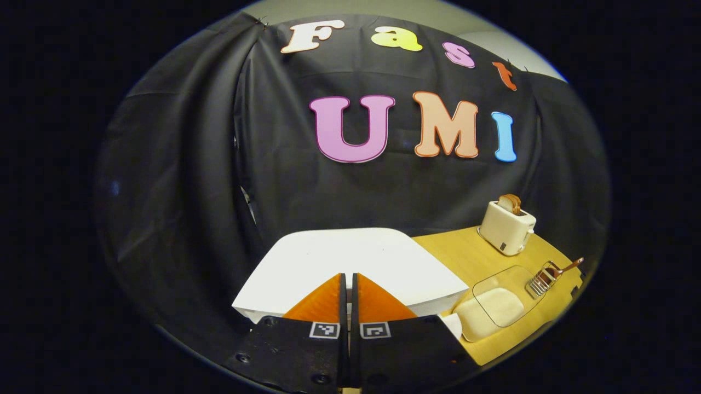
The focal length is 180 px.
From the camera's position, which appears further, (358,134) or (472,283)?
(358,134)

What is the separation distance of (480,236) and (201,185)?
1045 millimetres

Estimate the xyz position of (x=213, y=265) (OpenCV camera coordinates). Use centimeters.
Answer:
(-47.9, 26.0, 43.6)

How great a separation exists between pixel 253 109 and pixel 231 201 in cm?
36.6

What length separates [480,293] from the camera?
288 mm

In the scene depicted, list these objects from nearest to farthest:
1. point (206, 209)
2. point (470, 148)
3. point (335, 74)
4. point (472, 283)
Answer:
point (472, 283)
point (206, 209)
point (335, 74)
point (470, 148)

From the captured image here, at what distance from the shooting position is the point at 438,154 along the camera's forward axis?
58.3cm

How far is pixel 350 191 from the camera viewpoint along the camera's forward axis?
645 millimetres

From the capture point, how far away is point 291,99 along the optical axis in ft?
1.664

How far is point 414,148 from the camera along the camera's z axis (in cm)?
57.8

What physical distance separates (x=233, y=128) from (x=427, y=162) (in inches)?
28.53

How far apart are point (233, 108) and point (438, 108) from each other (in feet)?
2.412

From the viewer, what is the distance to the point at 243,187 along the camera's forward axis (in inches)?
22.15

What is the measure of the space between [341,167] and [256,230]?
434 mm

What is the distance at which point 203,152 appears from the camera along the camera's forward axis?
0.376 m

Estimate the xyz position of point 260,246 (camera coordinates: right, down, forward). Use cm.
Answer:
(-36.4, 21.7, 63.5)

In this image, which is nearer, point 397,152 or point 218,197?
point 218,197

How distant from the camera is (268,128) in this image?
50.5 cm

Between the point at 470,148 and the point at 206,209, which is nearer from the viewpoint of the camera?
the point at 206,209

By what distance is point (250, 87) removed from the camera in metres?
0.411

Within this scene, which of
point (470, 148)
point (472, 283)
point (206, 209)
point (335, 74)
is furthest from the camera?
point (470, 148)

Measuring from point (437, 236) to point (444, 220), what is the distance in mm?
141

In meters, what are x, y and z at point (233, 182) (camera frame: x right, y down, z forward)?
(-0.393, -0.069, 0.499)
